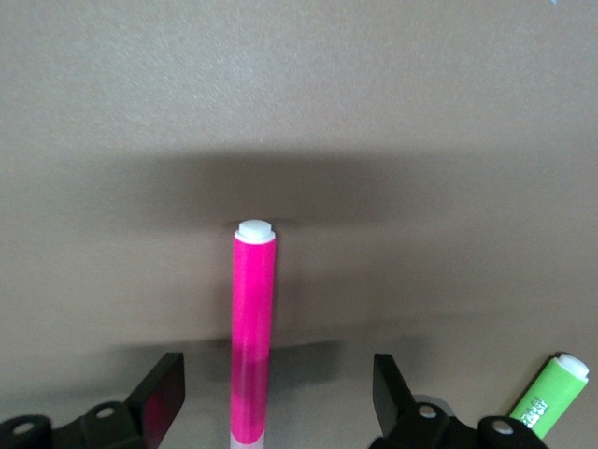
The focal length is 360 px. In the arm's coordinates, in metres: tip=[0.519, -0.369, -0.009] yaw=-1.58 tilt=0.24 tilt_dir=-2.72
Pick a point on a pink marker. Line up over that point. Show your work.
Pink marker: at (254, 256)
Spot straight below the gripper: (279, 365)
Offset right in the picture ≈ -0.008 m
Offset up in the picture ≈ 0.060 m
Picture right, in the arm's axes = (cos(yaw), sin(yaw)) = (cos(-1.58), sin(-1.58)) = (-0.009, -1.000)
Picture up, in the arm's axes = (-sin(yaw), cos(yaw)) = (1.000, -0.009)
Move = offset right * picture right + offset up * picture up = -0.008 * (-0.009, -1.000) + 0.060 * (1.000, -0.009) = (0.060, 0.007) m
New position = tip + move = (0.519, -0.369) + (0.060, 0.007) = (0.579, -0.362) m
Length of the move = sqrt(0.060^2 + 0.007^2) = 0.060 m
Already lined up (within 0.02 m)? 0.060 >= 0.02, so no
